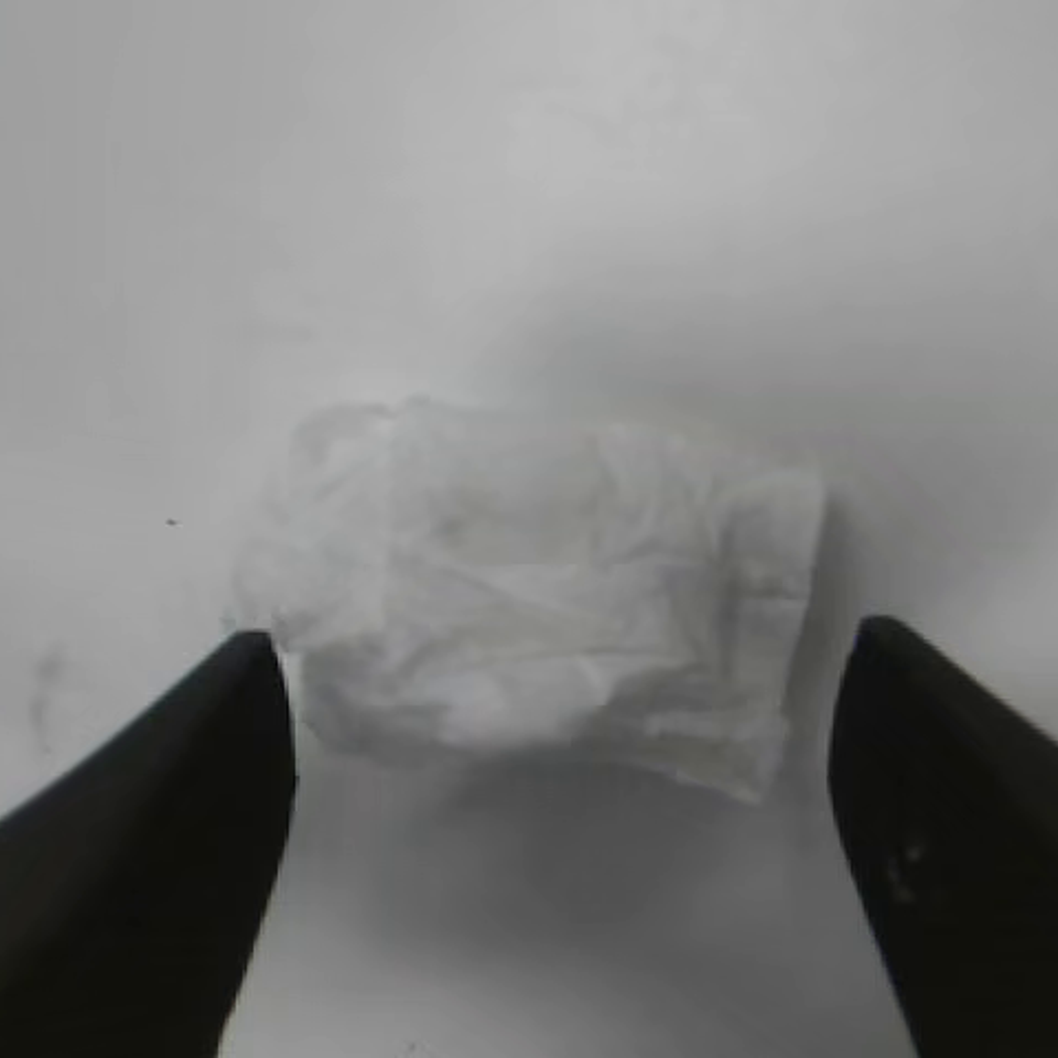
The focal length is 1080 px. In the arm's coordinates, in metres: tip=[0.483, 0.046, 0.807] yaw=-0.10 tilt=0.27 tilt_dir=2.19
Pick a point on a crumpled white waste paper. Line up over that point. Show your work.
Crumpled white waste paper: at (541, 583)
Spot straight below the gripper: (574, 692)
Gap right in the picture ~ -0.004 m
Gap up in the picture ~ 0.012 m
Picture right, in the arm's axes = (cos(yaw), sin(yaw)) = (cos(-0.10), sin(-0.10)) = (0.995, -0.100)
Picture up, in the arm's axes = (-sin(yaw), cos(yaw)) = (0.100, 0.995)
Move = gap right * picture right + gap up * picture up = -0.004 * (0.995, -0.100) + 0.012 * (0.100, 0.995) = (-0.003, 0.012) m
Goal = tip + move = (0.483, 0.046) + (-0.003, 0.012) = (0.480, 0.058) m
Length of the move = sqrt((-0.003)**2 + 0.012**2) = 0.012 m
Lined up before the move (within 0.02 m)? 0.012 < 0.02, so yes
